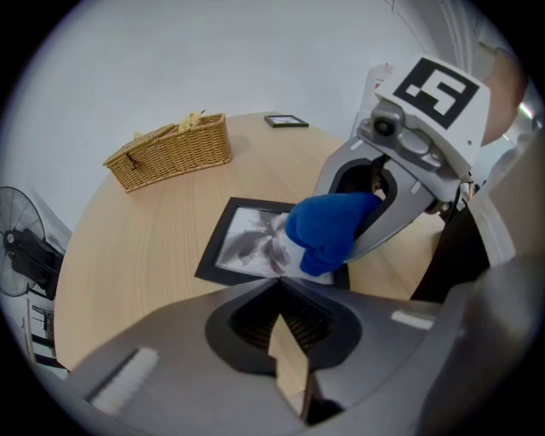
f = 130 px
Pixel x=346, y=112 lies at roughly 84.8 cm from the camera.
Pixel x=185, y=159 lies at a distance from pixel x=200, y=226 of about 17.5 cm.
Of pixel x=200, y=226 and pixel x=211, y=127, the one sitting further away is pixel x=211, y=127.
From the viewpoint of this photo, pixel x=385, y=282 is 11.4 cm away.
Of pixel x=185, y=159 and pixel x=192, y=135, the camera is closer to pixel x=192, y=135.
The camera is separated from pixel x=295, y=124 by 44.8 cm.
